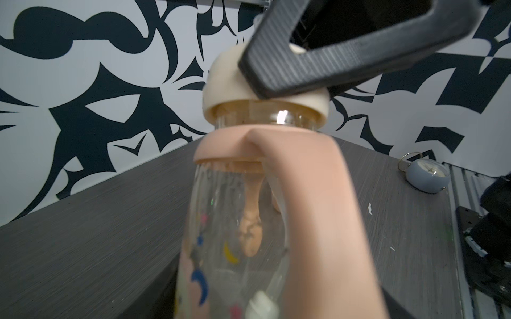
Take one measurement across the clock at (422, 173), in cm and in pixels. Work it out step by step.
Physical size ≈ 8.8 cm
Endpoints: (415, 187), (430, 159)
Apparent size = √((430 − 415)² + (187 − 159)²) = 32 px
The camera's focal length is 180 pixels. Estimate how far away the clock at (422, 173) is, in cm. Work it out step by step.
Distance from the camera = focal length × physical size ÷ apparent size = 180 × 8.8 ÷ 32 = 49.5 cm
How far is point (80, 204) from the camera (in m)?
0.394
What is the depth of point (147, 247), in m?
0.324
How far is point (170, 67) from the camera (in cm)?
52.7
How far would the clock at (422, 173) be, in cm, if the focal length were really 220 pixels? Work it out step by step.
Distance from the camera = focal length × physical size ÷ apparent size = 220 × 8.8 ÷ 32 = 60.5 cm
